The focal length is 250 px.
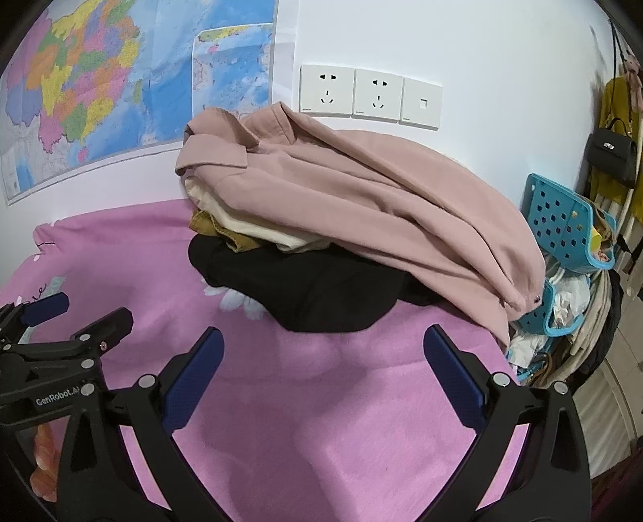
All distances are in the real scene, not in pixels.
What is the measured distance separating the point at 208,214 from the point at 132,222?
0.707 ft

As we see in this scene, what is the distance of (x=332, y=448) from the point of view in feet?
0.52

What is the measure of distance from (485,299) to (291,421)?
0.26m

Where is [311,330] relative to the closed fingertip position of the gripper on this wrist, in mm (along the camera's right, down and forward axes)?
(-10, 33, 122)

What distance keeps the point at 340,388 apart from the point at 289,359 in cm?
5.6

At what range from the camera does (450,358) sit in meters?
0.09

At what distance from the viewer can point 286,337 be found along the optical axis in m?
0.25

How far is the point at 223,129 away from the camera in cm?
29.9

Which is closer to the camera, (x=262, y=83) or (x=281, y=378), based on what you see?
(x=281, y=378)

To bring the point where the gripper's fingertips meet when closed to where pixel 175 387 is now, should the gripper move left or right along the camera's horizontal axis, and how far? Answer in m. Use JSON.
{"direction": "left", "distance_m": 0.052}

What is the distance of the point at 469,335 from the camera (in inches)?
9.94

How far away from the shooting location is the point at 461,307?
0.26m

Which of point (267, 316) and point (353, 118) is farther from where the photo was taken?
point (353, 118)

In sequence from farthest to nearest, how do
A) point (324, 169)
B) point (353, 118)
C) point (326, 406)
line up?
point (353, 118) > point (324, 169) > point (326, 406)

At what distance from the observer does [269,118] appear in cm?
32.3

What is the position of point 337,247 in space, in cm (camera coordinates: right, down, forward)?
(2.0, -1.9, 29.5)

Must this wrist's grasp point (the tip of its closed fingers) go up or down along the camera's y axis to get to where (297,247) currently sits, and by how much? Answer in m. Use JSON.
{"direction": "up", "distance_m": 0.055}

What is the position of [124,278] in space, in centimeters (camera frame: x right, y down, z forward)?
(-31.8, 2.4, 30.9)

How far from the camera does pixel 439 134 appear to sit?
40.1 cm

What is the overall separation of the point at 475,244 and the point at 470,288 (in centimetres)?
5.3

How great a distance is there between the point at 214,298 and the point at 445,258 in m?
0.28

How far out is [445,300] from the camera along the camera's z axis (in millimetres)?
287

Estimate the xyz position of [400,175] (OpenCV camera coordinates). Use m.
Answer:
(0.094, -0.103, 0.268)

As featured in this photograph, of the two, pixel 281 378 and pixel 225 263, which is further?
pixel 225 263

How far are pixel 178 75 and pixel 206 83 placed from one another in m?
0.06

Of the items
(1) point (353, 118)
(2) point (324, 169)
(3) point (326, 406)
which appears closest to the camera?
(3) point (326, 406)

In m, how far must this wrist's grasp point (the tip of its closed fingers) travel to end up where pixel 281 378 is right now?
0.11
